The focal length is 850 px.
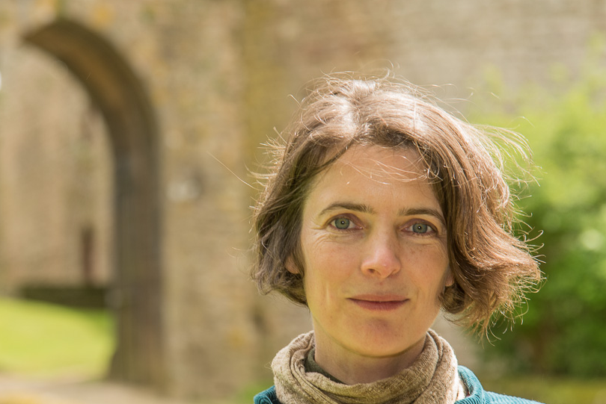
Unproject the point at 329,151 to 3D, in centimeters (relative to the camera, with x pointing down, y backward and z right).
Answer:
(-8, -132, 4)

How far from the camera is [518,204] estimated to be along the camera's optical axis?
21.4 ft

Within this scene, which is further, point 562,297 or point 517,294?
point 562,297

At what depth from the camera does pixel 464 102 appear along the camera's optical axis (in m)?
8.23

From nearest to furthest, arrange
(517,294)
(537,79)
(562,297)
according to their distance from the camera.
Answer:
(517,294) → (562,297) → (537,79)

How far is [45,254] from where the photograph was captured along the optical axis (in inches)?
722

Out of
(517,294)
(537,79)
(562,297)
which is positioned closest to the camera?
(517,294)

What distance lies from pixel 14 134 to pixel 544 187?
1495 centimetres

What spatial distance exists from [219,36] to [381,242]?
7857 millimetres

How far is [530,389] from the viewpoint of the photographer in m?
6.21

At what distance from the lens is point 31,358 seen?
11.8 m

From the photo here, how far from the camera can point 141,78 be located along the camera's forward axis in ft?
27.7

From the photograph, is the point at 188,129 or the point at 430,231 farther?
the point at 188,129

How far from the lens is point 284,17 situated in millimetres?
8809

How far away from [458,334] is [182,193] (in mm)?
3062

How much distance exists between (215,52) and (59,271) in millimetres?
10535

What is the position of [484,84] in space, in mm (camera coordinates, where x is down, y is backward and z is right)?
(-1094, -8058, 1680)

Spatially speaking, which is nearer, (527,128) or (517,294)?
(517,294)

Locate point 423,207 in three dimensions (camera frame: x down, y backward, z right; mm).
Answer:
(9, -1280, 178)

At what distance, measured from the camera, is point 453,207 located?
1.30 m

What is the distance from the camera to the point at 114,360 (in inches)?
364

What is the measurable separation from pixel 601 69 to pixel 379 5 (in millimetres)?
2170

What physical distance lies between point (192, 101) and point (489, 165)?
7522mm
